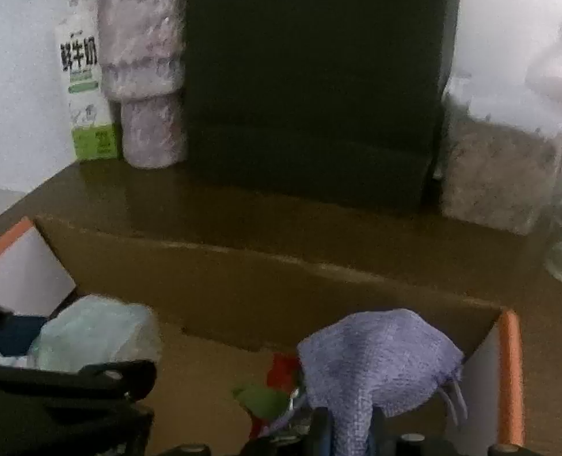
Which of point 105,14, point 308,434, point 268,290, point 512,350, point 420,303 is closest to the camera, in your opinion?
point 308,434

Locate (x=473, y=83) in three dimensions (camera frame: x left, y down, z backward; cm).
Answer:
(-17.7, -14.9, -36.9)

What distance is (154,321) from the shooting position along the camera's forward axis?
0.193 m

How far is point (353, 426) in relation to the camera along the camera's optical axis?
108 millimetres

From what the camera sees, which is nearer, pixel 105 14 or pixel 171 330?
pixel 171 330

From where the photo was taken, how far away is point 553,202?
0.330 metres

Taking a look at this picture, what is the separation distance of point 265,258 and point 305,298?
0.102 ft

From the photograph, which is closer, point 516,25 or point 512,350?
point 512,350

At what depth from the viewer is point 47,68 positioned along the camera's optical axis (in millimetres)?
652

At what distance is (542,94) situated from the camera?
36.5 centimetres

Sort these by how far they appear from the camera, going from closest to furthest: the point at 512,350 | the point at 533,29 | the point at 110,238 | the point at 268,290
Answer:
the point at 512,350 < the point at 268,290 < the point at 110,238 < the point at 533,29

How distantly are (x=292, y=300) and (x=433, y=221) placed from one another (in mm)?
211

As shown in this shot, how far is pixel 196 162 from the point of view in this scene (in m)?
0.473

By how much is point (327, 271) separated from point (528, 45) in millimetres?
349

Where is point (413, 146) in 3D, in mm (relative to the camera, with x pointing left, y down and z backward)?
(-112, -74, -358)

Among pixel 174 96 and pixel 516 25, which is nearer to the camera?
pixel 516 25

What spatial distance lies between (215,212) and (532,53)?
14.36 inches

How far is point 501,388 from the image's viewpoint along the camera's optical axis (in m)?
0.153

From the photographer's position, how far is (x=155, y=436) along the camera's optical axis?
0.696ft

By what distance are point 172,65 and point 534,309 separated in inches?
16.84

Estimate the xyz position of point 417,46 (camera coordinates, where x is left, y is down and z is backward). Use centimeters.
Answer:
(-10.2, -15.1, -31.2)

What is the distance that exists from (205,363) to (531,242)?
0.310m

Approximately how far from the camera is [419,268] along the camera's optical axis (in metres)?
0.332
